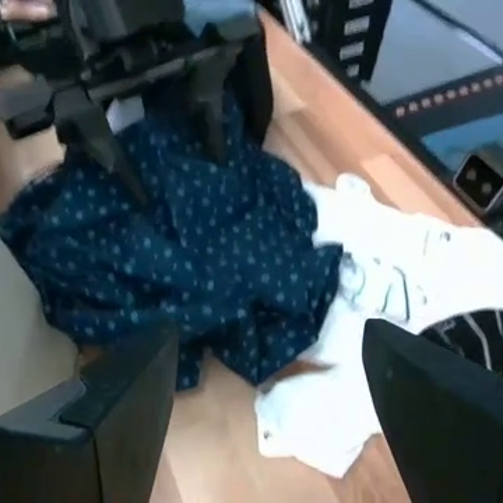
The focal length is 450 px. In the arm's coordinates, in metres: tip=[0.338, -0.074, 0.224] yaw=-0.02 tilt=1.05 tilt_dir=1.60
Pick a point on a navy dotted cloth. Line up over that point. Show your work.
Navy dotted cloth: at (201, 260)
Going straight down, the gripper lands: below the picture
Gap right in the picture ≈ -0.039 m
Gap up in the picture ≈ 0.127 m
Picture right, in the arm's axes = (cos(yaw), sin(yaw)) = (cos(-0.02), sin(-0.02)) = (1.000, -0.020)
Picture up, in the arm's axes = (-sin(yaw), cos(yaw)) = (0.020, 1.000)
Move = gap right * picture right + gap up * picture up = -0.039 * (1.000, -0.020) + 0.127 * (0.020, 1.000) = (-0.036, 0.128) m
New position = tip + move = (0.338, -0.074) + (-0.036, 0.128) = (0.302, 0.054) m
Distance to move = sqrt((-0.036)^2 + 0.128^2) = 0.133 m
Already lined up (within 0.02 m)? 0.133 >= 0.02, so no
